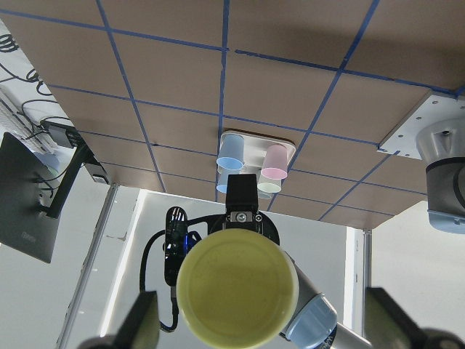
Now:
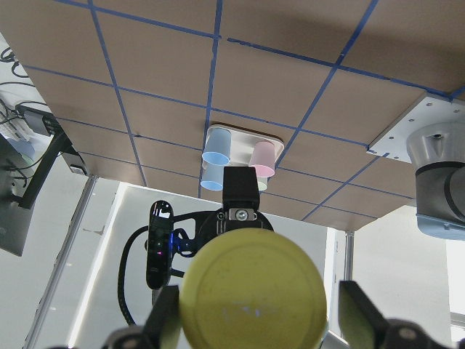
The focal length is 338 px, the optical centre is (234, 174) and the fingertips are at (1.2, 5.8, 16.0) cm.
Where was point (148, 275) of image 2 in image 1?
[166, 275]
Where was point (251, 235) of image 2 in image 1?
[236, 234]
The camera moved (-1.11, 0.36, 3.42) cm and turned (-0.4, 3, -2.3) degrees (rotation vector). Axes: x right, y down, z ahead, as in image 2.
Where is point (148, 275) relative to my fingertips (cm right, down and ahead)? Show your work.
Same point in image 1: (166, 275)
Lens distortion: small
Without the rotation = (166, 275) rotated by (0.4, -3, 2.3) degrees = (144, 270)
Disparity in y = 270 - 275 = -5 px, too small to triangulate
Depth ≈ 36.0 cm
Right of the camera = (x - centre x) * depth / focal length = (148 - 234) * 36.0 / 338 = -9.2 cm
Down from the camera = (y - centre y) * depth / focal length = (275 - 174) * 36.0 / 338 = 10.8 cm
Offset = (right, down, depth) - fingertips = (-9.2, 10.8, 36.0) - (1.2, 5.8, 16.0) = (-10.4, 5.0, 20.0) cm
If I closed now, would that point be between the fingertips? no
